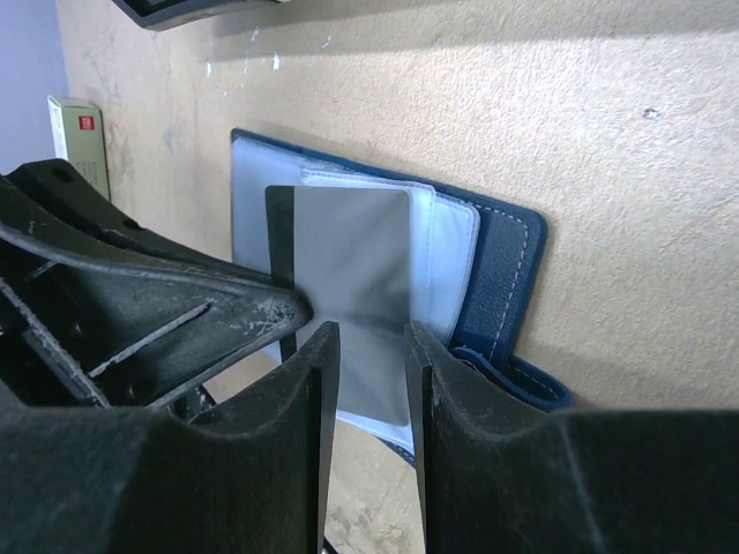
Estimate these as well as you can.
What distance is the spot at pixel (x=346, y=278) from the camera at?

~161 millimetres

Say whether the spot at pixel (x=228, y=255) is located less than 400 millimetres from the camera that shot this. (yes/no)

Yes

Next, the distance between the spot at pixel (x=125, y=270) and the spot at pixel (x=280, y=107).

~95 millimetres

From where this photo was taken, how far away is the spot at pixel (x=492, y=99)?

~120 millimetres

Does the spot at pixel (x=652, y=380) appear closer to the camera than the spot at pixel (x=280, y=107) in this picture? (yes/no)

Yes

